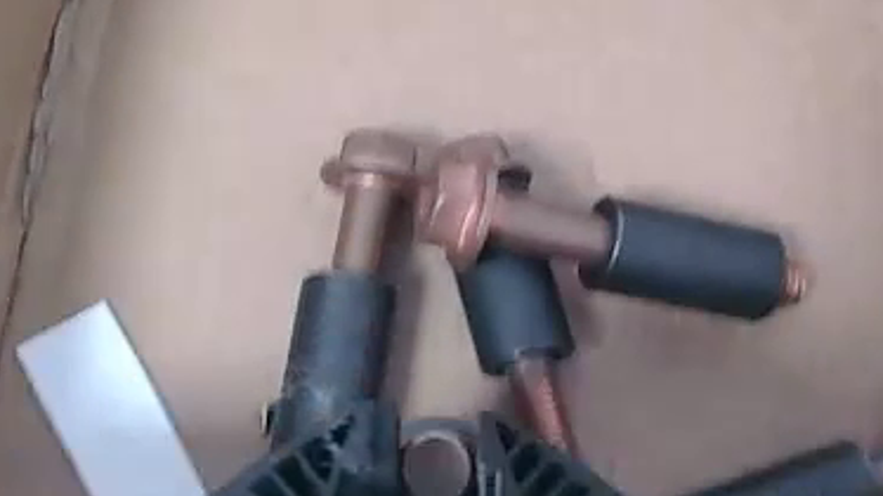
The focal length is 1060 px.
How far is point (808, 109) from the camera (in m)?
0.226
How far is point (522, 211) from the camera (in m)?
0.187
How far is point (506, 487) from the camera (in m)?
0.119
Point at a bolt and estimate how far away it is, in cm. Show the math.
Location: (374, 171)
Endpoints: (369, 131), (369, 272)
Span in pixels = 272 - 131 = 141 px
Real span ≈ 2.8 cm
Distance from the camera = focal length * real span / span in pixels = 1060 * 2.8 / 141 = 21.0 cm
